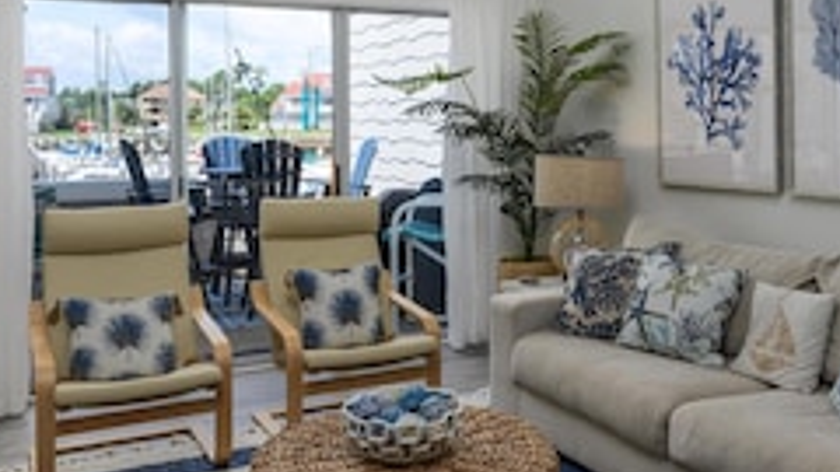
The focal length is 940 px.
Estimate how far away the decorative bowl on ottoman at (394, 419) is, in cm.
251.6
